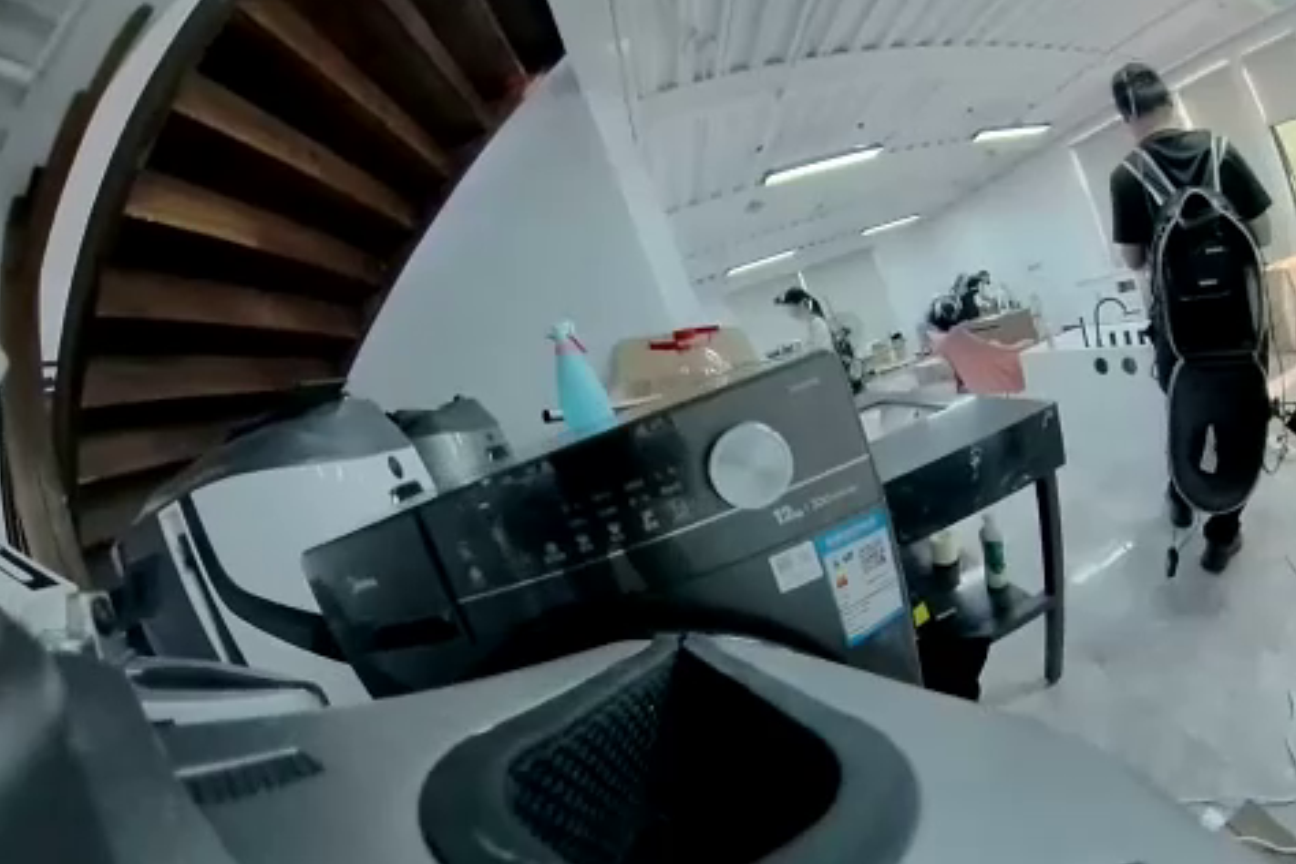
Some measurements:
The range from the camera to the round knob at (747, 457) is 30 centimetres.
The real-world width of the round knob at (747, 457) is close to 6 centimetres.
